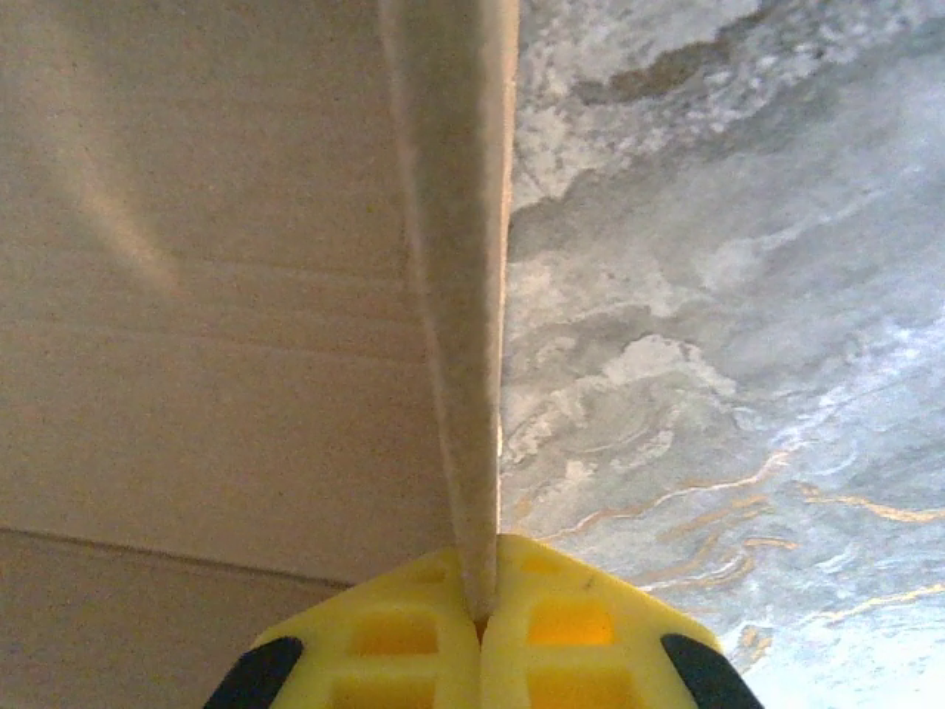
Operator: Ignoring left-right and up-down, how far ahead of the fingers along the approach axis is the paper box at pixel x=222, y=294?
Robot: 0.024 m.
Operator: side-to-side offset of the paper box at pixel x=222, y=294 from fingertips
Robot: Left by 0.044 m.
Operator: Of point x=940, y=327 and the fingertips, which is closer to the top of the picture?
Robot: Point x=940, y=327.
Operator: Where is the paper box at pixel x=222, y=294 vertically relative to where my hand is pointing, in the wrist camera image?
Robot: Up by 0.039 m.
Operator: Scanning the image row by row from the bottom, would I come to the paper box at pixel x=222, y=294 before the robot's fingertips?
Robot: No.
